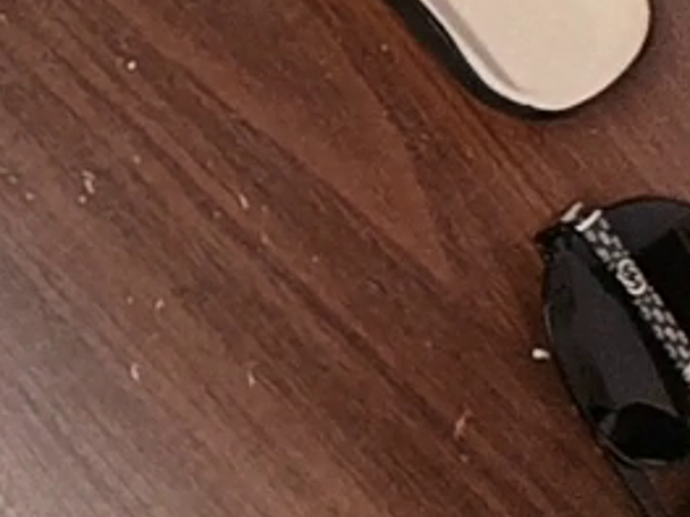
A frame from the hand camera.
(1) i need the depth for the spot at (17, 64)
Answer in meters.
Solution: 0.200
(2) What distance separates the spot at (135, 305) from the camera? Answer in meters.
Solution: 0.197
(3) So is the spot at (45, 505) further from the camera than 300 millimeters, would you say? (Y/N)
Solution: N
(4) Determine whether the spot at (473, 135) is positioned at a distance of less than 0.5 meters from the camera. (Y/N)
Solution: Y
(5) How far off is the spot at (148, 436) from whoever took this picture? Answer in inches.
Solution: 7.6
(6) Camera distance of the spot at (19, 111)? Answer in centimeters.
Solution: 19.9
